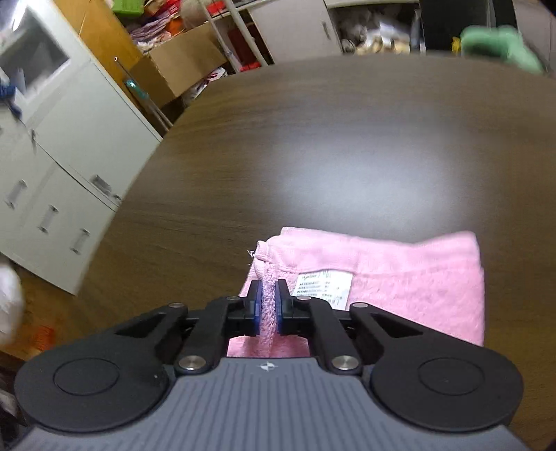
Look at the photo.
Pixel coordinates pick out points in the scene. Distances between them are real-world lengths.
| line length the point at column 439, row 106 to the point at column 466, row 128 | 4.8 cm |
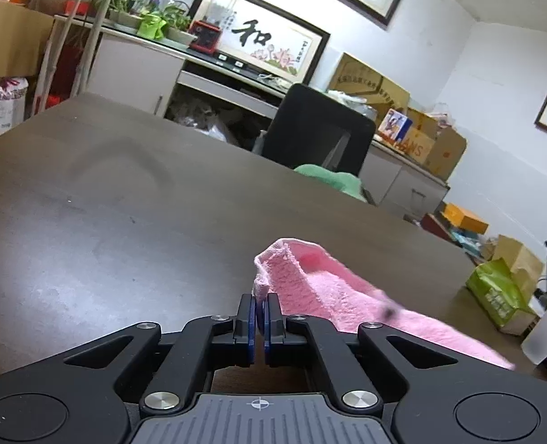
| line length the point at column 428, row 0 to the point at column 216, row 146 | 221.0 cm |
